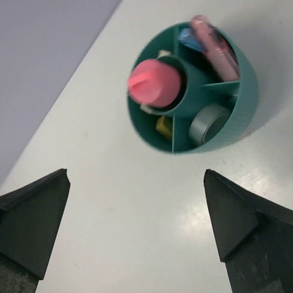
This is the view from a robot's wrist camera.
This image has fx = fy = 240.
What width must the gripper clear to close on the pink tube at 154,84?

4.8 cm.

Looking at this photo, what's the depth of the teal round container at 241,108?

23.8 cm.

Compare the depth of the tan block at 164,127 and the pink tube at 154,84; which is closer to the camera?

The pink tube.

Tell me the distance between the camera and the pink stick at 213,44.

24.0 cm.

